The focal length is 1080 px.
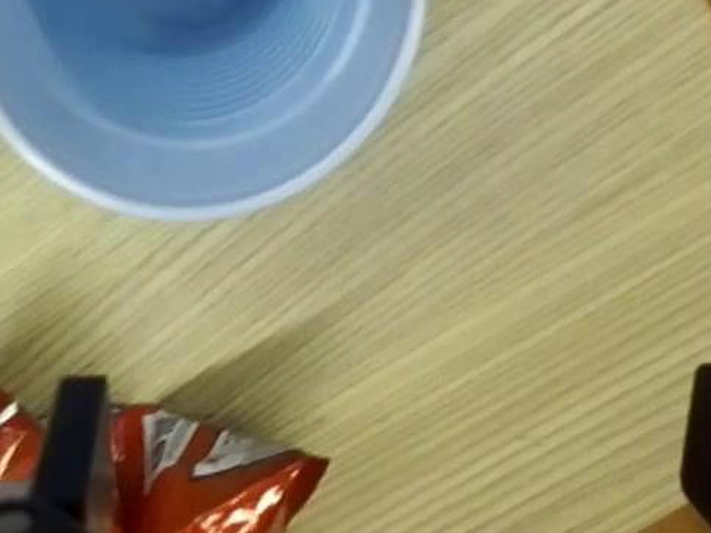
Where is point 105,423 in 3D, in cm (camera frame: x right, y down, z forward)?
(-3.4, 2.1, 14.3)

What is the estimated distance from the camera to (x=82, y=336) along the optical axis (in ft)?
1.17

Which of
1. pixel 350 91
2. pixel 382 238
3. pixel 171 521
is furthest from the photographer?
pixel 382 238

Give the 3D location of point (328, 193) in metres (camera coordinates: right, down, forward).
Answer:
(-0.010, -0.024, 0.352)

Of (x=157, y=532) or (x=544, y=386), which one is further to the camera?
(x=544, y=386)

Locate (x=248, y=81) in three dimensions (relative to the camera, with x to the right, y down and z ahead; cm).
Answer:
(-2.8, -4.8, 27.8)

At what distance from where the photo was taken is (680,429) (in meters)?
0.40

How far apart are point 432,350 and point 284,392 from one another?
2.08 inches

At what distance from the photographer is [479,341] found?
377 mm

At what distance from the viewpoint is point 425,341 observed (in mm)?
374

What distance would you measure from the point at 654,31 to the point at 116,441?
210mm

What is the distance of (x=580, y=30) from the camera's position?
1.137 feet

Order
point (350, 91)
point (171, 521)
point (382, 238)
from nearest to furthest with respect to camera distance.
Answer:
point (350, 91), point (171, 521), point (382, 238)

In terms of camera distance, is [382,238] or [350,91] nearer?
[350,91]

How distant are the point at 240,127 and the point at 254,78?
28 mm

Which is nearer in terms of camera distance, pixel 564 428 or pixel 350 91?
pixel 350 91

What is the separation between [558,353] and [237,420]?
0.371ft

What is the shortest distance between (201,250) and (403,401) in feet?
0.29

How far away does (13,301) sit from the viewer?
0.35 metres

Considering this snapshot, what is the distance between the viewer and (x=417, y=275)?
0.37 meters

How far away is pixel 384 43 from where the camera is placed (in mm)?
243

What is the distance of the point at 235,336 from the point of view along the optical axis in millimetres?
365
